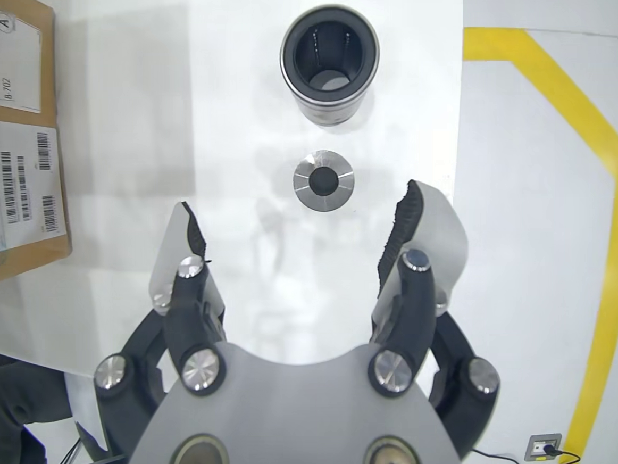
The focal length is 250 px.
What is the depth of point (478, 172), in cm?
74.0
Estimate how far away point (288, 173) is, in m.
0.209
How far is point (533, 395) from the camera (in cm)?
76.2
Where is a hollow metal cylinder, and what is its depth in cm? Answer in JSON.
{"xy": [330, 47], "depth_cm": 15.5}
